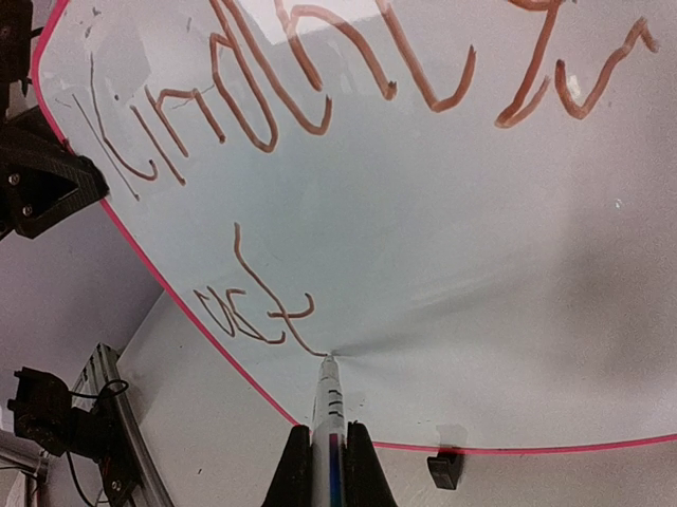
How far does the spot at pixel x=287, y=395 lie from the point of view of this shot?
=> 21.6 cm.
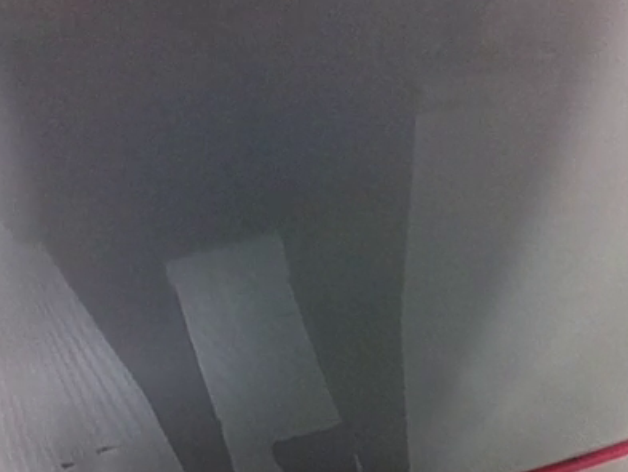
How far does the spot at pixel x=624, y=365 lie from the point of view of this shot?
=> 8.3 cm.
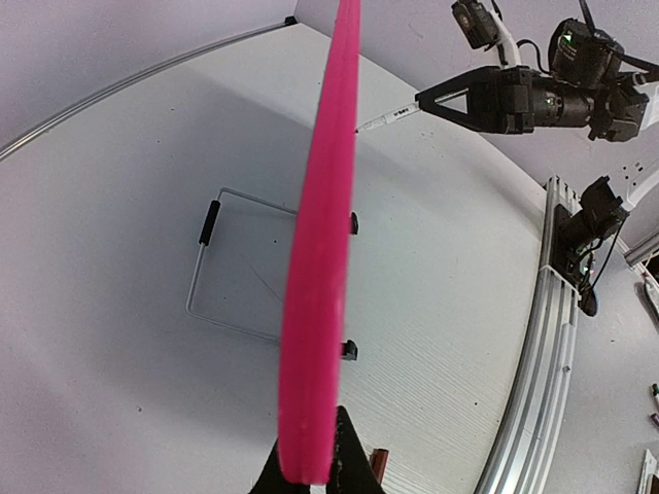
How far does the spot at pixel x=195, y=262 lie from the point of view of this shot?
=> 34.9 cm.
